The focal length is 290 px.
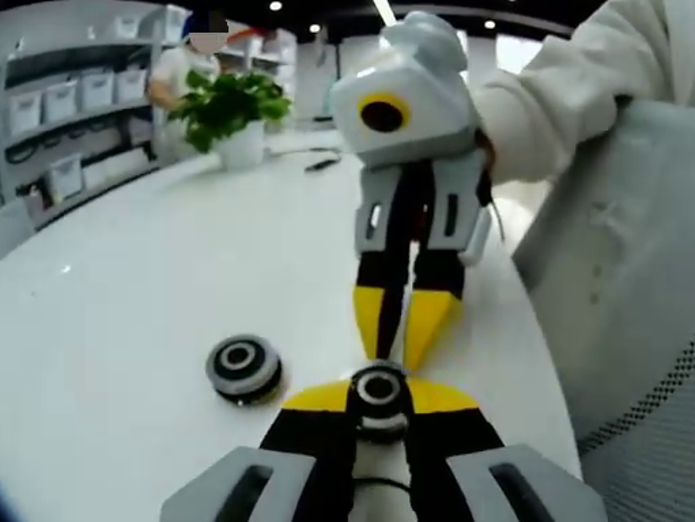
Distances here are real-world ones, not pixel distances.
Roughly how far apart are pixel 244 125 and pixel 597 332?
804mm

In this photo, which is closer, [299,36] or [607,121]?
[607,121]

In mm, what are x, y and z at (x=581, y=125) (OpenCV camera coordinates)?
(202, -117, 170)

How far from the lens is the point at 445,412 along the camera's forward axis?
0.078 meters

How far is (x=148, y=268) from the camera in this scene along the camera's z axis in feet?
0.904

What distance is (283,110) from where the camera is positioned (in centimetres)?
70.7

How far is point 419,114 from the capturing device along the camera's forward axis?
0.129 meters

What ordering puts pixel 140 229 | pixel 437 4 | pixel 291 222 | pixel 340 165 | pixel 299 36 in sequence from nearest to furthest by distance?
pixel 291 222
pixel 140 229
pixel 340 165
pixel 437 4
pixel 299 36

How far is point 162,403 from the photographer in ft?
0.435

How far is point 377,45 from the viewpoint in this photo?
4.149 meters

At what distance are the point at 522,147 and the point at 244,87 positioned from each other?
70.3 cm

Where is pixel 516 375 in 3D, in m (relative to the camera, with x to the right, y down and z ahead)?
(0.096, 0.069, 0.138)

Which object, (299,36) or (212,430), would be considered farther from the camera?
(299,36)

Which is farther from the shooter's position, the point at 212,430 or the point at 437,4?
the point at 437,4

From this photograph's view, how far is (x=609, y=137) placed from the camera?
0.529ft

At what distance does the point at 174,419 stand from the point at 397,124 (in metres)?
0.204

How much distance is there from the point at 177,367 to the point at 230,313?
63 millimetres

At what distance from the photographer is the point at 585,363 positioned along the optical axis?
15.4 centimetres

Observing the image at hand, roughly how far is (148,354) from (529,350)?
26.0 centimetres

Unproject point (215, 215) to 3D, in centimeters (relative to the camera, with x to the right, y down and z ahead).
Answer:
(-20.4, -6.7, 40.8)

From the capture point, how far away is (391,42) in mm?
128

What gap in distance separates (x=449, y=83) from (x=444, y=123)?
2.3 centimetres

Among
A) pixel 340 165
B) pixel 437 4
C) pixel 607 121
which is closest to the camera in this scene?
pixel 607 121
